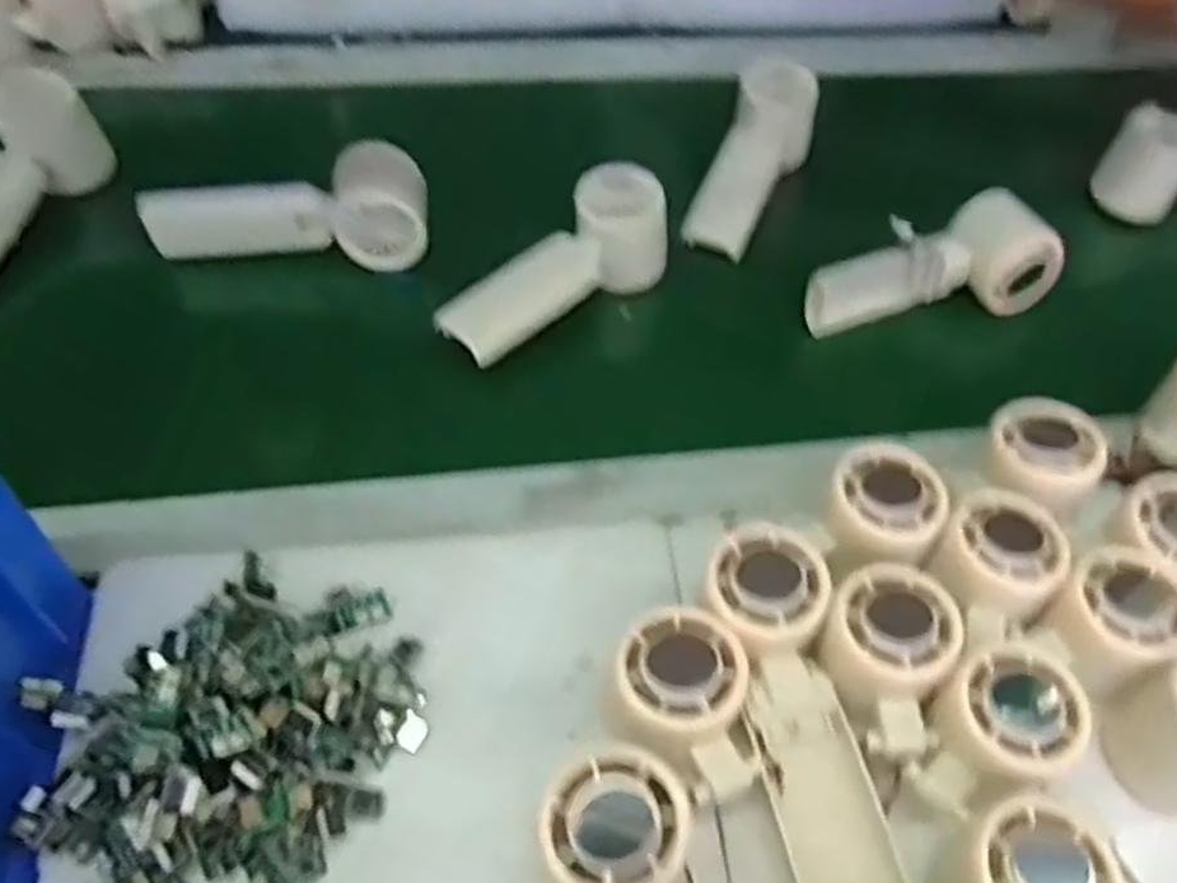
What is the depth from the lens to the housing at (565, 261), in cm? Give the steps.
Edges: (474, 362), (662, 187)
Real size across the view ≈ 15.7 cm
Apparent size = √((662 − 474)² + (362 − 187)²) = 257 px
Focal length ≈ 880 px
Distance = focal length × real size / apparent size = 880 × 15.7 / 257 = 53.8 cm
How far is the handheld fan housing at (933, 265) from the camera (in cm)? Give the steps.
Edges: (810, 278), (1064, 248)
Real size across the view ≈ 16.3 cm
Apparent size = √((1064 − 810)² + (278 − 248)²) = 256 px
Distance = focal length × real size / apparent size = 880 × 16.3 / 256 = 56.0 cm
